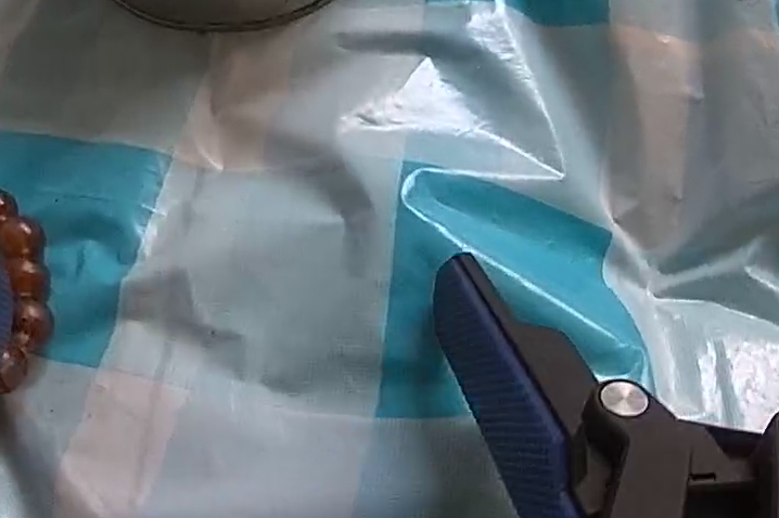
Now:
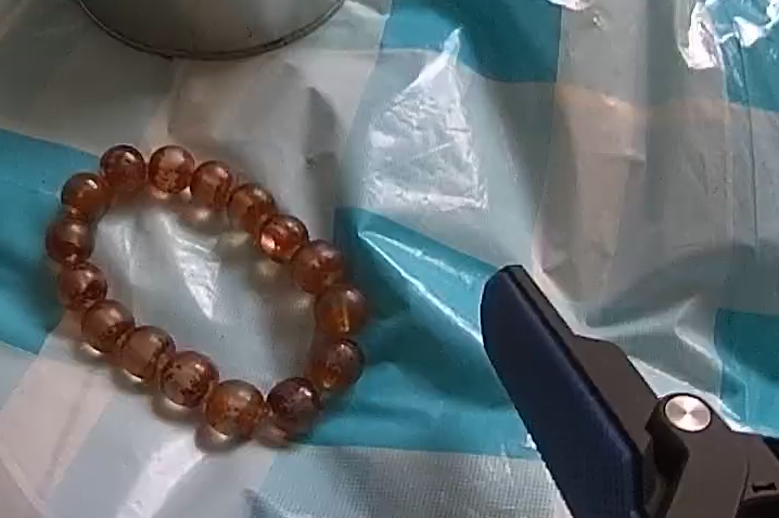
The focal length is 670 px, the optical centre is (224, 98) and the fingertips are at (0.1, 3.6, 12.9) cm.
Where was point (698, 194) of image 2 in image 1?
[758, 129]
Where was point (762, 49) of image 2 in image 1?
out of view
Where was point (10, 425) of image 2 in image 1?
[83, 452]
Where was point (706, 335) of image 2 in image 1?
[776, 272]
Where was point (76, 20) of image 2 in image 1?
[98, 3]
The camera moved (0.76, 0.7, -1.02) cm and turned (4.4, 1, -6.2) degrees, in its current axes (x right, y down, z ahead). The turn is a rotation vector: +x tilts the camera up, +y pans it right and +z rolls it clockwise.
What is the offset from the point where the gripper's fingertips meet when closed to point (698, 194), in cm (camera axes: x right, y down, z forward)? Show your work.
In image 1: (758, 129)
Lens distortion: large, but it mostly cancels out here
Corrected for the turn = (758, 129) rotated by (-4.4, -1, 6.2) degrees = (735, 237)
Shift in y = 237 - 194 = 43 px
Pixels from centre = 237 - 98 = 139 px
Depth = (focal length * move down - pixels from centre * move ahead) / shift = (670 * 0.7 - 139 * (-1.02)) / 43 = (469 - (-141.78)) / 43 = 610.78 / 43 = 14.2 cm
Right of the camera ~ 12.4 cm
Down from the camera ~ 2.5 cm
From the fingertips = (right, down, depth) - fingertips = (12.4, 2.5, 14.2) - (0.1, 3.6, 12.9) = (12.3, -1.1, 1.3) cm
Between the fingers? no
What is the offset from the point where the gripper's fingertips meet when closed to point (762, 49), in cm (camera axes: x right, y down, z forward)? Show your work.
In image 1: out of view, so can't triangulate
Depth by eye ~ 14.8 cm
Right of the camera ~ 15.7 cm
Down from the camera ~ -1.4 cm
From the fingertips = (right, down, depth) - fingertips = (15.7, -1.4, 14.8) - (0.1, 3.6, 12.9) = (15.6, -5.0, 1.9) cm
Between the fingers? no
